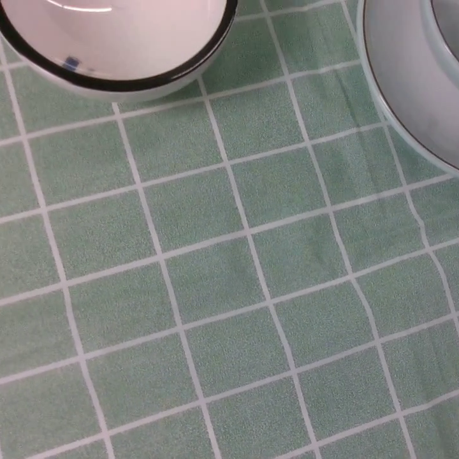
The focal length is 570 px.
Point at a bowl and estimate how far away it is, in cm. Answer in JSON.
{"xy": [122, 50], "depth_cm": 28.7}
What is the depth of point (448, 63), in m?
0.305
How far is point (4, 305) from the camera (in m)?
0.283
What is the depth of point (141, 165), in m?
0.308
